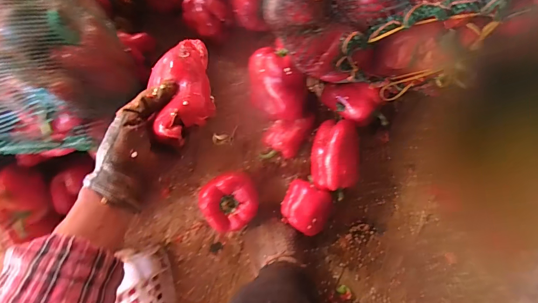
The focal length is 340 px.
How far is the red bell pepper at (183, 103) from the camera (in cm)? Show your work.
Endpoints: (169, 49), (181, 145)
Real size ≈ 11.0 cm
Apparent size = √((181 - 169)² + (145 - 49)²) = 97 px
Depth = focal length × real size / apparent size = 340 × 11.0 / 97 = 38.6 cm
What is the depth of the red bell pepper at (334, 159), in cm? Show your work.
Endpoints: (333, 120), (333, 190)
Real size ≈ 12.0 cm
Apparent size = 190 - 120 = 70 px
Depth = focal length × real size / apparent size = 340 × 12.0 / 70 = 58.3 cm
